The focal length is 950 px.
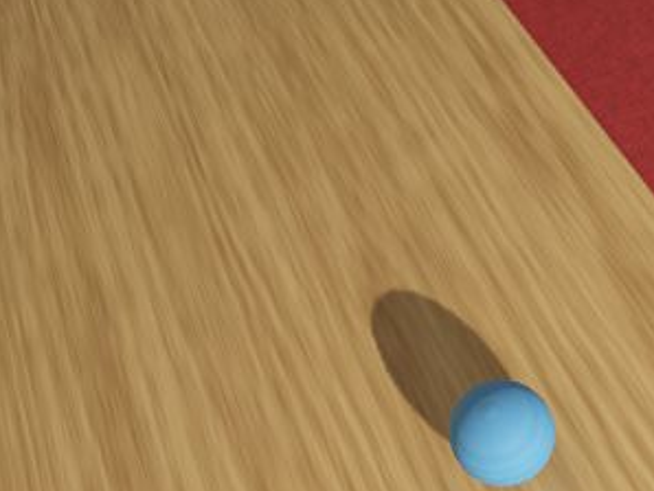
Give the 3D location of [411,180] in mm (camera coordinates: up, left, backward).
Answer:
(31, -41, -459)

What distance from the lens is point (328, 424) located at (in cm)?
40.4

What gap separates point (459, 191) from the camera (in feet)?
1.46

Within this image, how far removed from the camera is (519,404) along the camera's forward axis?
1.102ft

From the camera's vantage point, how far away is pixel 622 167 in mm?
418

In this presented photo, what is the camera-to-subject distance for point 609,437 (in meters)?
0.35

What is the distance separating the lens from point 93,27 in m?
0.62

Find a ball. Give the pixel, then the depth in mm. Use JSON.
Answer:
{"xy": [501, 432], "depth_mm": 331}

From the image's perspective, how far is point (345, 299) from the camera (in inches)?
17.16

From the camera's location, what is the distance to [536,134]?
0.45 metres
